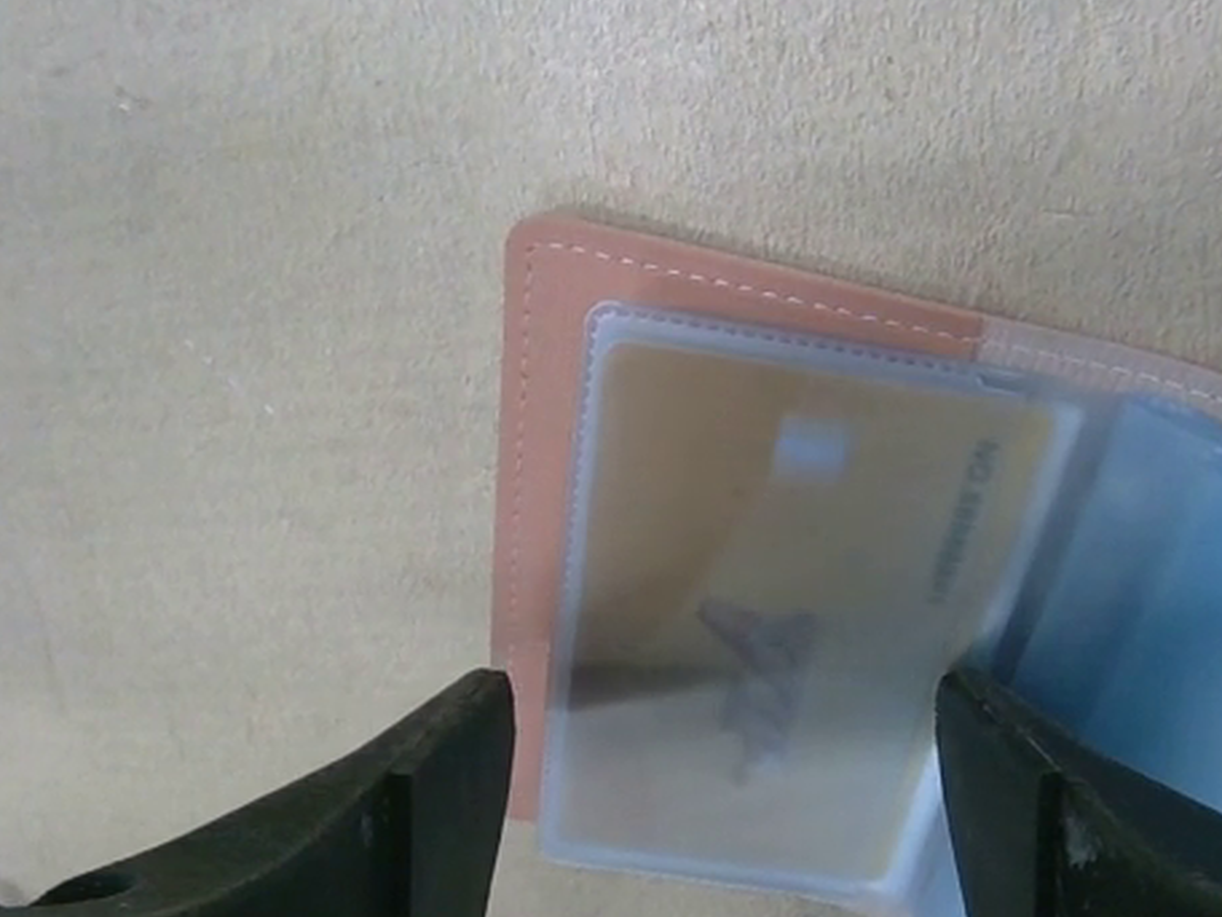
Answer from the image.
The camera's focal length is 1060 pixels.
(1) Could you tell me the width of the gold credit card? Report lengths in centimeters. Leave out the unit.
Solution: 6.1
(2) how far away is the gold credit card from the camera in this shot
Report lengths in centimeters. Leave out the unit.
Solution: 14.5
